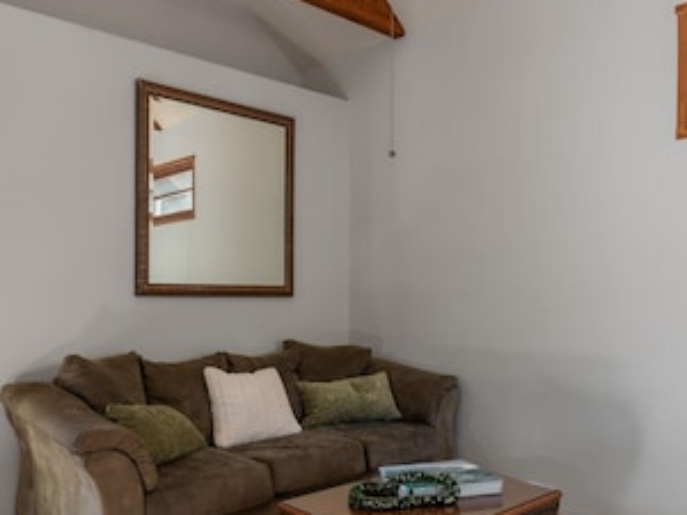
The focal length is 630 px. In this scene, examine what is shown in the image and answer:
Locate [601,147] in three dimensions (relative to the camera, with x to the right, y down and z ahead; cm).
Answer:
(127, -53, 322)

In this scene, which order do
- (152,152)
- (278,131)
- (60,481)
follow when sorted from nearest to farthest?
(60,481)
(152,152)
(278,131)

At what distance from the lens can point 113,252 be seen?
3293 mm

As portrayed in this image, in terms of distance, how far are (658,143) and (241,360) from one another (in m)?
2.37

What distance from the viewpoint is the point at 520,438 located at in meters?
3.45

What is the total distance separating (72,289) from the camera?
311 centimetres

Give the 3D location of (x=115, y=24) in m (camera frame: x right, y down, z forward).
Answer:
(-1.45, -1.46, 4.12)

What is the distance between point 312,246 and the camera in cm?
435

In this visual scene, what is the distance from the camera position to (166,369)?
3187mm

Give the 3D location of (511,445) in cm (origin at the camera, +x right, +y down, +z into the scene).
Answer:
(94, 107, 350)

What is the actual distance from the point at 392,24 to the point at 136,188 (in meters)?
1.96

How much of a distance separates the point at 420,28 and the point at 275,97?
1000 millimetres

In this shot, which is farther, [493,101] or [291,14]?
[291,14]

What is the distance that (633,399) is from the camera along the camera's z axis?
302cm

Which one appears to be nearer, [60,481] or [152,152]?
[60,481]

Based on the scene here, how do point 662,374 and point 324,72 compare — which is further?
point 324,72

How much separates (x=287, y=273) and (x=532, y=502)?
2349 millimetres

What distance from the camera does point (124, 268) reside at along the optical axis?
3.33 m

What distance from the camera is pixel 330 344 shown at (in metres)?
4.37

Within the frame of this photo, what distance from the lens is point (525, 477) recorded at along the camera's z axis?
342 cm

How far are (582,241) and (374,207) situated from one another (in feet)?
5.03

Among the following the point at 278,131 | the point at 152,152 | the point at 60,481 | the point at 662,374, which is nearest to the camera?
the point at 60,481

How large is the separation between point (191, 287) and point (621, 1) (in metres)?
2.65
